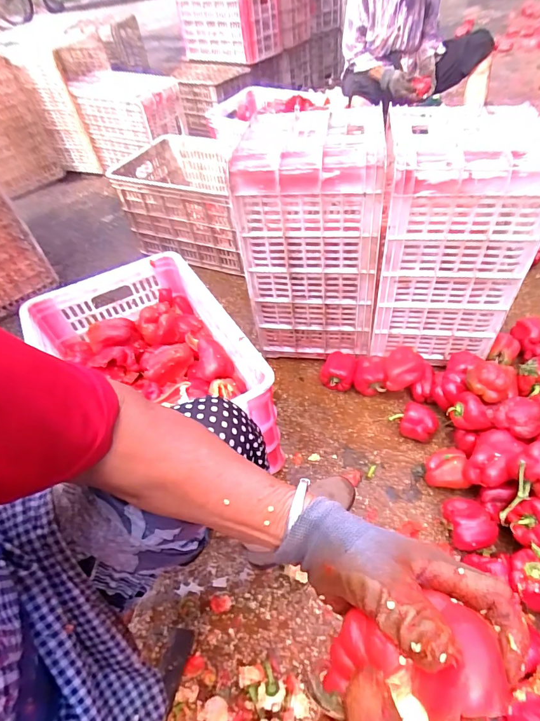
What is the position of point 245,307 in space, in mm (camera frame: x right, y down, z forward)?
(-77, -170, 1306)

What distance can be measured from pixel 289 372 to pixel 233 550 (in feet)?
1.609

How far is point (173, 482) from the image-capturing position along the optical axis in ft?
0.968

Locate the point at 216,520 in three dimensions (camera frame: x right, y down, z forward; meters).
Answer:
(-0.041, 0.125, 0.291)

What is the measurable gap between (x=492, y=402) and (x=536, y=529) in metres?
0.260

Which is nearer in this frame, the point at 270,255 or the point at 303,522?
the point at 303,522

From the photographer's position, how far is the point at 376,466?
0.817 m

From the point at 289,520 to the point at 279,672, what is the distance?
515 mm

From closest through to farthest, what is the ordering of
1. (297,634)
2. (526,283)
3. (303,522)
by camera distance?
1. (303,522)
2. (297,634)
3. (526,283)

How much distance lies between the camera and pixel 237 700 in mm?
569

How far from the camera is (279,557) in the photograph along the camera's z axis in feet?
0.908

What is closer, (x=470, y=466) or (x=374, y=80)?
(x=470, y=466)

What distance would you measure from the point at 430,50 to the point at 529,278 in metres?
1.163

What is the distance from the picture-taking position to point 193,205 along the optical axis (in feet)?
4.339

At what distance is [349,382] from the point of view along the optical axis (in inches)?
37.24

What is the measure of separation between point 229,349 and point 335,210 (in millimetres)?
352

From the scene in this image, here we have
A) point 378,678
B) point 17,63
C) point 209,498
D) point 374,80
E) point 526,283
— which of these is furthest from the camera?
point 17,63

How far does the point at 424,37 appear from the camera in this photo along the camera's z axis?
66.96 inches

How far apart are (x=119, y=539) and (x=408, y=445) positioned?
2.224 feet

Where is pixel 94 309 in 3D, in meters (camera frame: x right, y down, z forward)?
(-0.412, -0.115, 0.955)

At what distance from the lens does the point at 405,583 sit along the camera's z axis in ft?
0.698

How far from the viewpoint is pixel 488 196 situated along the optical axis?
662mm

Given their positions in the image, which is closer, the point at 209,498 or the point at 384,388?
the point at 209,498
